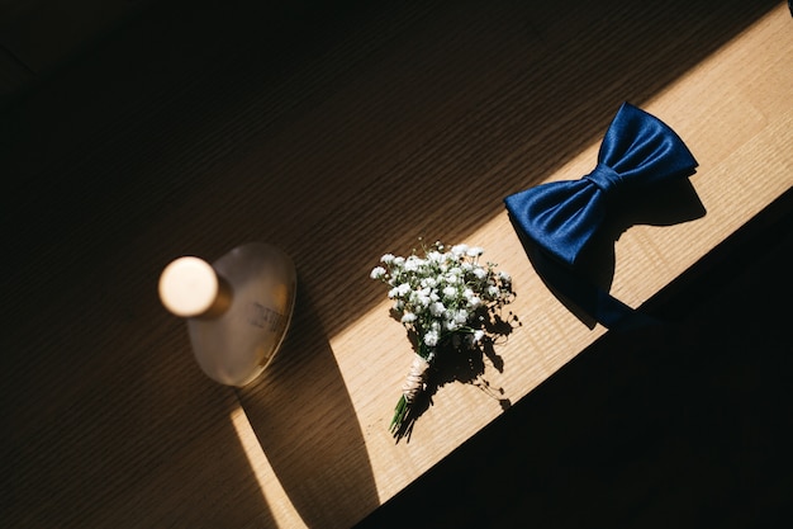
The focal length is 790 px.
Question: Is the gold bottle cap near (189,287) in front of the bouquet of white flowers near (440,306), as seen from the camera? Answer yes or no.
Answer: Yes.

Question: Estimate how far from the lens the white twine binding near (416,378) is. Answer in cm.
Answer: 47.4

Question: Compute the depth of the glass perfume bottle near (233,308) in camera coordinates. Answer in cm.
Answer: 43.5

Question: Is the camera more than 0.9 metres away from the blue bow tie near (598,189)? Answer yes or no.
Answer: No.

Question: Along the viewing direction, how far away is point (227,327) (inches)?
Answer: 17.1

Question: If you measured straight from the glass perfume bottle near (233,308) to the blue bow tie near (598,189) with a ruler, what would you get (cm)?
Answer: 22.8

